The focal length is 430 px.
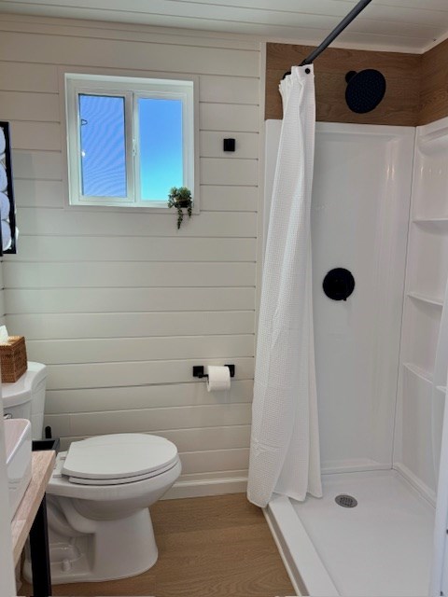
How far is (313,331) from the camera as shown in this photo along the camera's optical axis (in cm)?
223

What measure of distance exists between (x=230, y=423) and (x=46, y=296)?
1.19 m

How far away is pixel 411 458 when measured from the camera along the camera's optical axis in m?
2.46

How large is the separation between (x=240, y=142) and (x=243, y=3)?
1.92ft

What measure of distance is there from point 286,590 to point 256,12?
2.45 metres

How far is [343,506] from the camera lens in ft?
7.32

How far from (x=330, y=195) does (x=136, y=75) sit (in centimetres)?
114

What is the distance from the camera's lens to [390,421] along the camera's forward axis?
2539 mm

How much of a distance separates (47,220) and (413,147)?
1.93 meters

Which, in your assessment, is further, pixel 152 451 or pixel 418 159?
pixel 418 159

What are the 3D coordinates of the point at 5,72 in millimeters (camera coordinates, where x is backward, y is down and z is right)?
(-1962, -1021, -988)

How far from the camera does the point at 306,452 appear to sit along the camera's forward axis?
7.22 feet

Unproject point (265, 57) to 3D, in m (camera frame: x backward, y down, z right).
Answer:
(-2.14, -1.19, 0.20)

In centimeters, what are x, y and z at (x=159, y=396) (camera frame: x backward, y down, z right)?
(-232, 53, -35)

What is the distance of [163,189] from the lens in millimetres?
2307

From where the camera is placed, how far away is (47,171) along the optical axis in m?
2.06

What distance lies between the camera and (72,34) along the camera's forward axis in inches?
78.0

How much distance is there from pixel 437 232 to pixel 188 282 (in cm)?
131

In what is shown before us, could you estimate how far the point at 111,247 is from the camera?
85.6 inches

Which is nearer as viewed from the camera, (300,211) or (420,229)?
(300,211)

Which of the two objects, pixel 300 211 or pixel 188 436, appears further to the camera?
pixel 188 436
